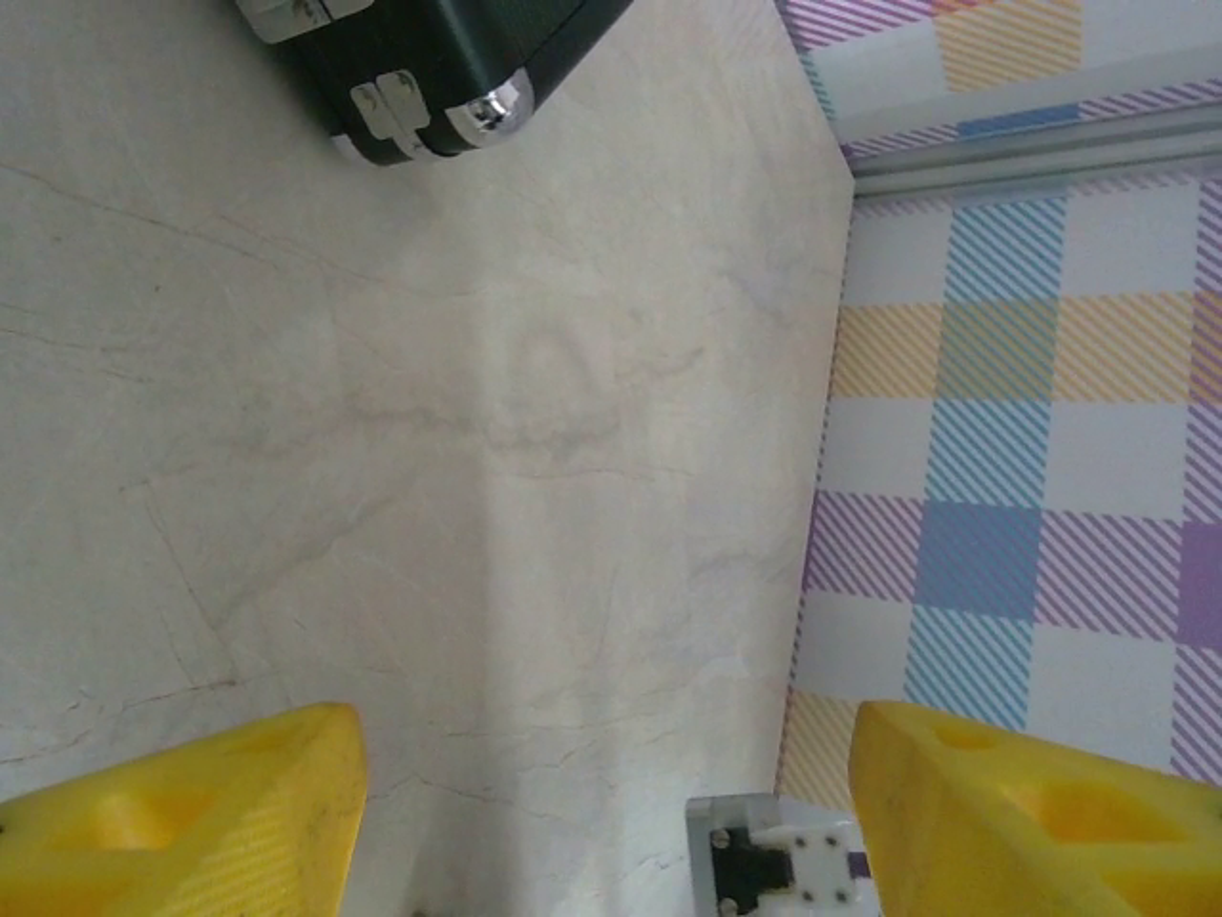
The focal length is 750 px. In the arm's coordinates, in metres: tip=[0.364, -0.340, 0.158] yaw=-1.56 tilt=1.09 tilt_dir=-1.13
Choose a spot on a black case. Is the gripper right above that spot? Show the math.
Black case: pixel (417, 77)
Spot straight below the gripper: (61, 603)
Error right in the image ~ 0.055 m
Error up in the image ~ 0.117 m
Image right, in the arm's axes = (cos(yaw), sin(yaw)) = (cos(-1.56), sin(-1.56)) = (0.011, -1.000)
Image up, in the arm's axes = (-sin(yaw), cos(yaw)) = (1.000, 0.011)
Move = error right * image right + error up * image up = 0.055 * (0.011, -1.000) + 0.117 * (1.000, 0.011) = (0.118, -0.054) m
Goal = tip + move = (0.364, -0.340) + (0.118, -0.054) = (0.482, -0.394) m
Length of the move = sqrt(0.118**2 + (-0.054)**2) = 0.130 m
Lined up (within 0.02 m)? 0.130 >= 0.02, so no
